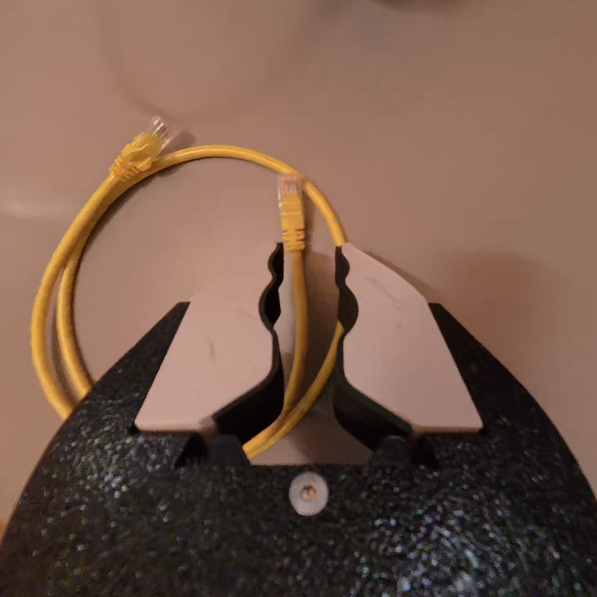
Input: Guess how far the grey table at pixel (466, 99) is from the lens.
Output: The depth of the grey table at pixel (466, 99) is 15.3 centimeters.
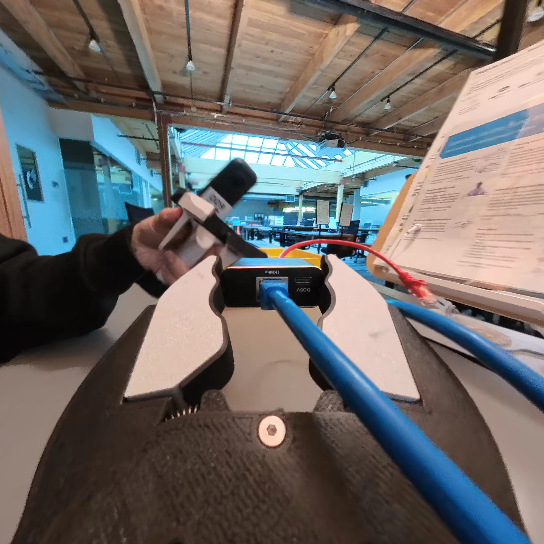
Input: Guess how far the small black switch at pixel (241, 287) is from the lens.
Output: The depth of the small black switch at pixel (241, 287) is 11.6 centimeters.
